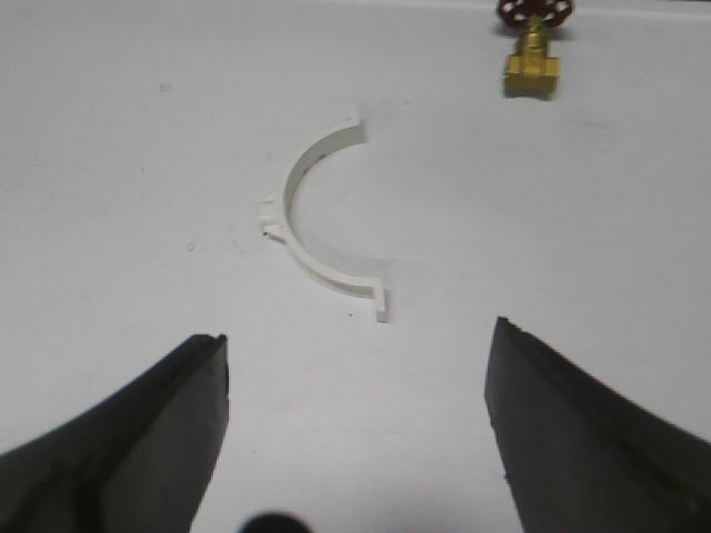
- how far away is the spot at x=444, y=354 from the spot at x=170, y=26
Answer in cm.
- Roughly 33.9 centimeters in a straight line.
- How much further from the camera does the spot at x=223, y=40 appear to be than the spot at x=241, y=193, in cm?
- The spot at x=223, y=40 sits 6.3 centimeters further back.
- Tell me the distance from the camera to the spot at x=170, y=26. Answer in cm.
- Roughly 44.4 centimeters from the viewpoint.
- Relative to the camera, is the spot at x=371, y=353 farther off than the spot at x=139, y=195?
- no
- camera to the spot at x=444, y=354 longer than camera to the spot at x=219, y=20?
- no
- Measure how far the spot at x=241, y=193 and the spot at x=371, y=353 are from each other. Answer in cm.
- They're about 14.1 centimeters apart.
